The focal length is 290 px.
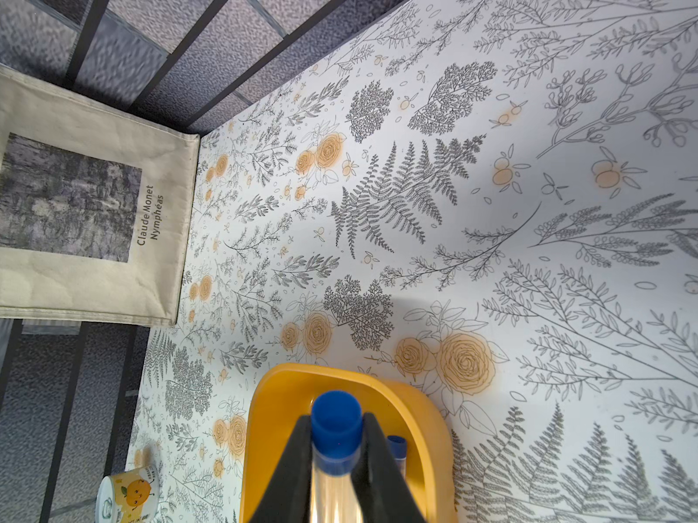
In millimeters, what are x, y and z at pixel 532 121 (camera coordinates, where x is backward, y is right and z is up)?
(-219, 130, 93)

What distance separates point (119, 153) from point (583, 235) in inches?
25.67

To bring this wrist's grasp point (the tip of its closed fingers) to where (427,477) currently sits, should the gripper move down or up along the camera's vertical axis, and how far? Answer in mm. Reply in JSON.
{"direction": "down", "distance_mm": 53}

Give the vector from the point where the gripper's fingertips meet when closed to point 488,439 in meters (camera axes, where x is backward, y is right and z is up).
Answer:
(-0.104, 0.097, -0.059)

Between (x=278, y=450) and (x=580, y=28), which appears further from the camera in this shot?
(x=278, y=450)

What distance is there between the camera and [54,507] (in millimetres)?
502

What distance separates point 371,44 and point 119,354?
2.314 feet

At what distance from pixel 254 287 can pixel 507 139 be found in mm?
313

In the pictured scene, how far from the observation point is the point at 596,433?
0.170m

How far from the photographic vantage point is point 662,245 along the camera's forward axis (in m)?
0.169

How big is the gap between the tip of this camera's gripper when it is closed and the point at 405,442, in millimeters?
153

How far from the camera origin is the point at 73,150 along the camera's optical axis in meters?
0.455

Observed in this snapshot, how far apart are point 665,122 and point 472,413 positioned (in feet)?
0.650

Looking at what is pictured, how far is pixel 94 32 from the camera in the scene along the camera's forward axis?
0.406 metres

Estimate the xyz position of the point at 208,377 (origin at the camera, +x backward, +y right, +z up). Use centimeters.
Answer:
(-41.2, -20.4, -15.7)

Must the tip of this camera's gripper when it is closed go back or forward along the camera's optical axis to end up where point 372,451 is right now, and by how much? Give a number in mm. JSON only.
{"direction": "back", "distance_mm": 18}

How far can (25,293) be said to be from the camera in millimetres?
409

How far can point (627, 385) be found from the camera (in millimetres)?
166

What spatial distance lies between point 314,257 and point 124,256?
0.379 metres

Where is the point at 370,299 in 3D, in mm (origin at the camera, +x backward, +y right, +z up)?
(-273, 19, -33)

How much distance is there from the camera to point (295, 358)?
0.316 meters

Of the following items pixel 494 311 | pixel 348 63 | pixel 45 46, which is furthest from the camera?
pixel 45 46

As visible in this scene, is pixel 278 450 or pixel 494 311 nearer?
pixel 494 311

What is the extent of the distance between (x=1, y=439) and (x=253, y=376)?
0.501 metres

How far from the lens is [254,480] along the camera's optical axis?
0.780 feet

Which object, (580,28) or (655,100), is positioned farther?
(580,28)

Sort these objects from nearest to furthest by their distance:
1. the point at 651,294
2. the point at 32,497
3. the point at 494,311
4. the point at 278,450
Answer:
1. the point at 651,294
2. the point at 494,311
3. the point at 278,450
4. the point at 32,497
